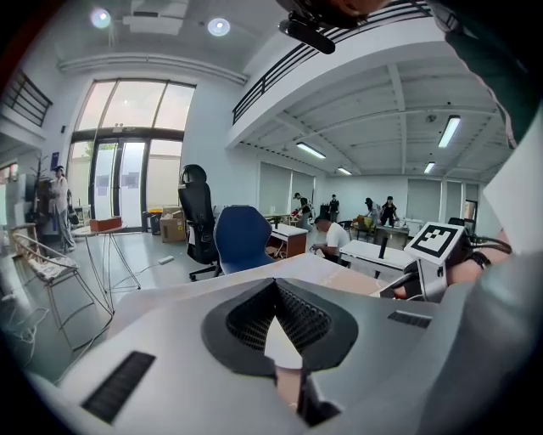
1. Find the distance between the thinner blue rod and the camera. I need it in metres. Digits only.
thinner blue rod not visible
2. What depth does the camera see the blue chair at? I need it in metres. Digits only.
0.93
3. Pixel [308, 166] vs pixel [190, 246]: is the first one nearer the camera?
no
